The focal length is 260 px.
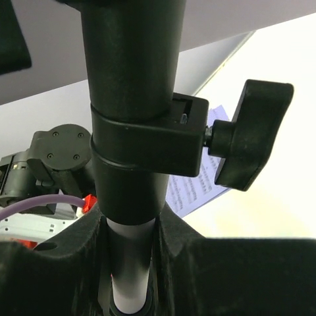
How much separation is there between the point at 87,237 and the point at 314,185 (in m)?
0.425

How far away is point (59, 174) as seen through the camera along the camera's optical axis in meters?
0.263

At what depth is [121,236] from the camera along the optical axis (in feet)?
0.322

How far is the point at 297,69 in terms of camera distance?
509 mm

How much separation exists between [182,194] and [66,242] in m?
0.539

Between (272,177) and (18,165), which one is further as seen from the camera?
(272,177)

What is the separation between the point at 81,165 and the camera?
0.263m

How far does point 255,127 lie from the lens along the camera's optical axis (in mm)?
79

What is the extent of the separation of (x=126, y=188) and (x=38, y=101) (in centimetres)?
66.6

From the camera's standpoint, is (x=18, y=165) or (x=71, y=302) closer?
(x=71, y=302)

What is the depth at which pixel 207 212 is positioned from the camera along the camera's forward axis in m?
0.536

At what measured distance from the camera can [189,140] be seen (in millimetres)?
72

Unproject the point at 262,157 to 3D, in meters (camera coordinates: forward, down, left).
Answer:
(0.082, 0.000, -0.033)

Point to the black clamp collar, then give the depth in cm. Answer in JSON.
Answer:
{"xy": [150, 136], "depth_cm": 7.1}

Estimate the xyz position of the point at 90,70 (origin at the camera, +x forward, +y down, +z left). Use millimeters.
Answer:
(66, -22, 17)

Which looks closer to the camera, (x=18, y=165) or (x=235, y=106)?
(x=18, y=165)

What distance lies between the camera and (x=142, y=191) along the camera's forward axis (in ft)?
0.273

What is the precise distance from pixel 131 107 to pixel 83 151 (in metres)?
0.213
